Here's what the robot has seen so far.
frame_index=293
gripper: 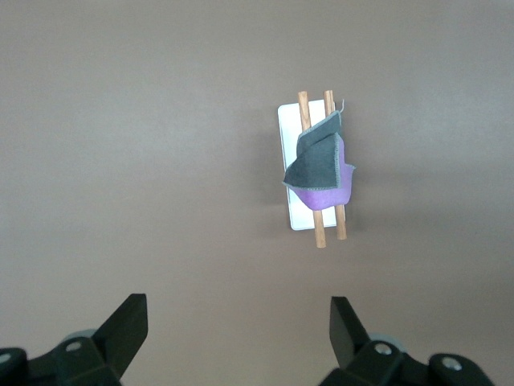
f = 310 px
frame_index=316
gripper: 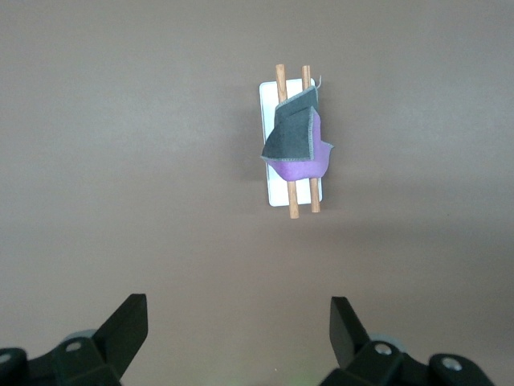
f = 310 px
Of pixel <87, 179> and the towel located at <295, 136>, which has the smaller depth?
towel located at <295, 136>
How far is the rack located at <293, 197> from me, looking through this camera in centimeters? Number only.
50.4
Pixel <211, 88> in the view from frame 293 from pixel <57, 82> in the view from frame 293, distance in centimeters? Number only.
30.3
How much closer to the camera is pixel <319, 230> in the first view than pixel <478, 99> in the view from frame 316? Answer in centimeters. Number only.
10.2
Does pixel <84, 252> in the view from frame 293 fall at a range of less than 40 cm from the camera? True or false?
false
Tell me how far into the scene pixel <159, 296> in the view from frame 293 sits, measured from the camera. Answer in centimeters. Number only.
65.3
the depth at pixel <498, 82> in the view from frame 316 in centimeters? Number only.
58.9
